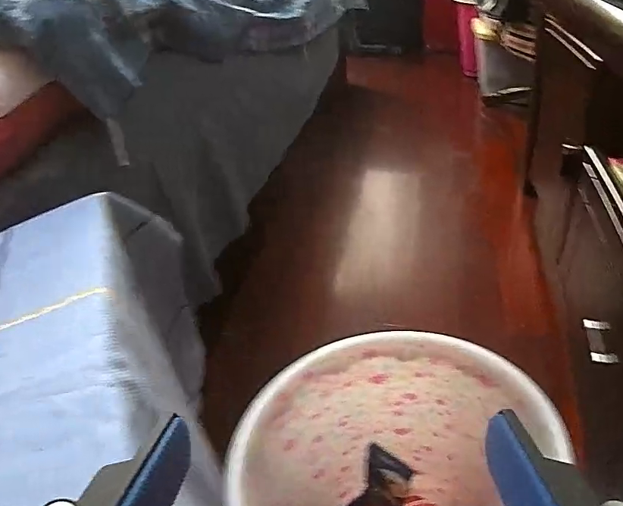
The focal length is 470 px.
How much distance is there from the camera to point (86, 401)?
0.728ft

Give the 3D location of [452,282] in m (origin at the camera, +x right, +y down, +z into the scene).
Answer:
(0.312, 0.064, 1.002)

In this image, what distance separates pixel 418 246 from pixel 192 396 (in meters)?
0.69

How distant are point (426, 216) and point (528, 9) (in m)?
0.82

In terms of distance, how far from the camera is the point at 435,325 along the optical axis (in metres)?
0.91

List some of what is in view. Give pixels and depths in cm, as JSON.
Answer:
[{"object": "white bin", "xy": [396, 357], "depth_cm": 34.6}]

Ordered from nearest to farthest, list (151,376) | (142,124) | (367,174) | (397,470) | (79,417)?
1. (79,417)
2. (151,376)
3. (397,470)
4. (142,124)
5. (367,174)

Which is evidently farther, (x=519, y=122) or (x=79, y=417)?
(x=519, y=122)

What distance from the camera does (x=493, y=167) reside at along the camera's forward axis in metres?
1.39

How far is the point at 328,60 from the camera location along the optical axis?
1.59 meters

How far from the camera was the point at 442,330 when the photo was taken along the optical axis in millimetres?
894

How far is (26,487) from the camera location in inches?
7.10

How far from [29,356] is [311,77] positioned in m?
1.32

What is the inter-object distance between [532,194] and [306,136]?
2.702 feet

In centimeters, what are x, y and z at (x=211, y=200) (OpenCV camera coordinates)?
(-18.4, -9.8, 84.3)

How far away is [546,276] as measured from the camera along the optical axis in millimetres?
976

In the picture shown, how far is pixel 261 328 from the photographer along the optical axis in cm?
94.3

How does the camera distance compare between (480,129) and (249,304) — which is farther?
(480,129)
